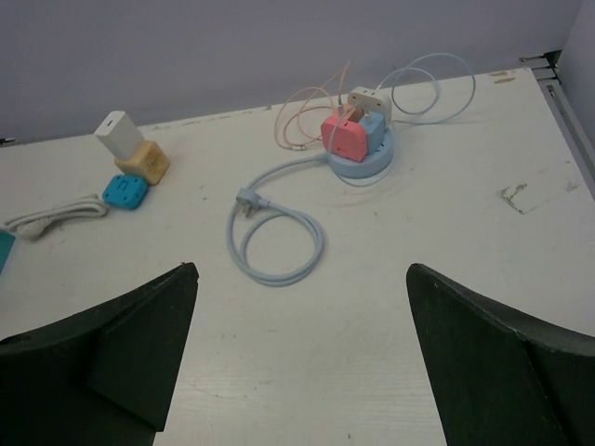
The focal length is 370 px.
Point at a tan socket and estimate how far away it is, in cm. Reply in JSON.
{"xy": [150, 163], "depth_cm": 60.3}
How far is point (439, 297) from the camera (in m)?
0.114
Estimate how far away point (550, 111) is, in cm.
53.6
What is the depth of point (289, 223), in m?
0.522
